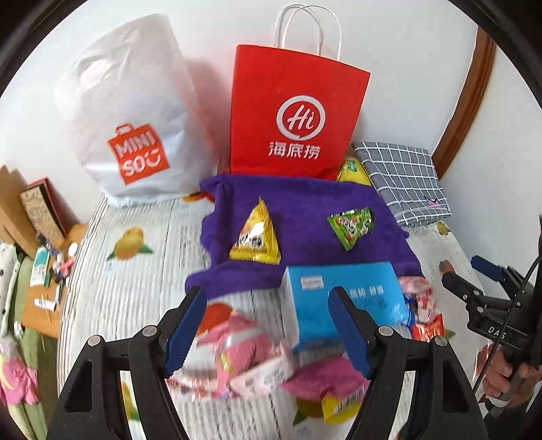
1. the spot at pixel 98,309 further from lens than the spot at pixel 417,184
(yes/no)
No
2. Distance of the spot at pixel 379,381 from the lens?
46 millimeters
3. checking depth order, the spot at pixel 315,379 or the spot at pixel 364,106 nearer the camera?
The spot at pixel 315,379
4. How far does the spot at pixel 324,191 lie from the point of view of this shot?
405 millimeters
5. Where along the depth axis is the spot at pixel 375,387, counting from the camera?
45 millimeters
